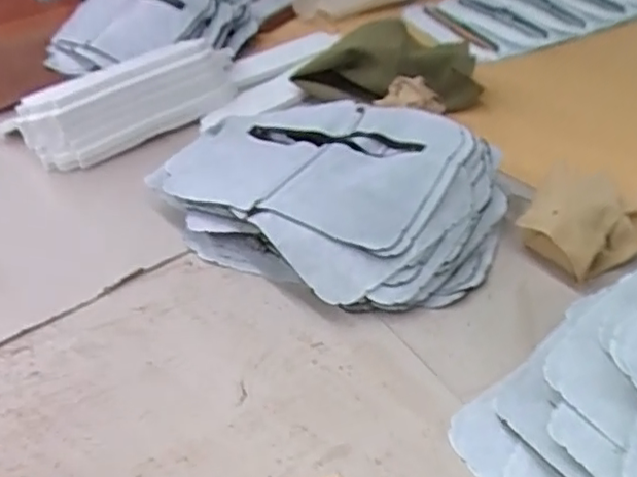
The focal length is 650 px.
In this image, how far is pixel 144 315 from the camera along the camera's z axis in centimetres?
42.4

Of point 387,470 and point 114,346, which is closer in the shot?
point 387,470

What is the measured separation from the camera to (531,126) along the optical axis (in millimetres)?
624

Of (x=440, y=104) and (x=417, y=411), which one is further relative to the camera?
(x=440, y=104)

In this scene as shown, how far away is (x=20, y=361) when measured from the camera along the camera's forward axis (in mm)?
401

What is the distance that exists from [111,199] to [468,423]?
384mm

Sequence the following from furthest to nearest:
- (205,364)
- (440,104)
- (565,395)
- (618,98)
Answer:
(618,98)
(440,104)
(205,364)
(565,395)

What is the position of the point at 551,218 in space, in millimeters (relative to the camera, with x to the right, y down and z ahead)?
(144, -12, 399)

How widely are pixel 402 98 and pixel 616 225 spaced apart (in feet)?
0.729

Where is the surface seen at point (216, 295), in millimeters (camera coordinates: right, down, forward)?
(-67, 38, 431)

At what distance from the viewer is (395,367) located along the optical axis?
36.8cm

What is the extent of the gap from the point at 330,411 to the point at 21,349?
0.657ft

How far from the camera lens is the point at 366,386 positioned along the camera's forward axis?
358mm

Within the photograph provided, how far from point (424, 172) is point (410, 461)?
18.4cm

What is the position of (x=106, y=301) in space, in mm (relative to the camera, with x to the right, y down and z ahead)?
(-141, 42, 439)

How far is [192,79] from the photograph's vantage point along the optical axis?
1.974 feet

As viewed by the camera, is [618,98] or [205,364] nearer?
[205,364]

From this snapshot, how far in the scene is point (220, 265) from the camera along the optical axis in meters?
0.453

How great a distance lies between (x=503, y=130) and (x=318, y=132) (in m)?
0.202

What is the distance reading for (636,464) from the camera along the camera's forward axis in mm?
238

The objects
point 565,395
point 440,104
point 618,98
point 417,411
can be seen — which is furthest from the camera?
point 618,98

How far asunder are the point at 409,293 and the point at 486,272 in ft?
0.193

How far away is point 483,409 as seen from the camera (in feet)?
1.091
